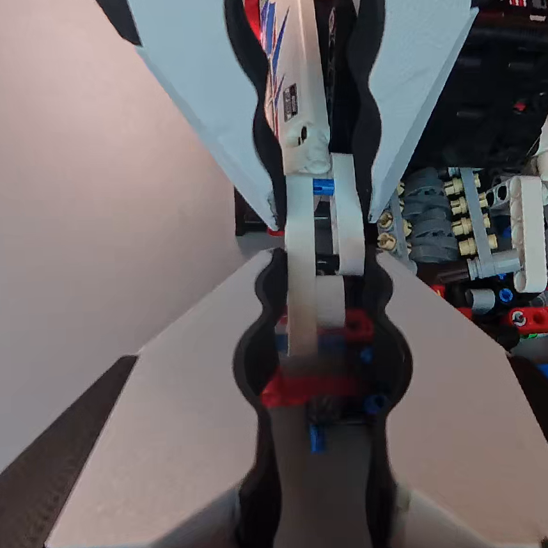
Input: Tell me the distance from the camera to the spot at pixel [259, 35].
Output: 20.2 centimetres.
Input: Tell me the distance from the camera to the spot at pixel [204, 523].
Output: 6.6 centimetres.
Input: Tell me the distance from the camera to the spot at pixel [206, 206].
Output: 20.0 centimetres.
Input: Tell me the distance from the camera to the spot at pixel [432, 272].
Output: 16.6 centimetres.
Input: distance from the spot at pixel [204, 523] to the spot at pixel [259, 35]?
Output: 18.3 centimetres.
Input: Quick check: how far is the spot at pixel [432, 272] from the spot at pixel [206, 206]?
Output: 8.8 centimetres.
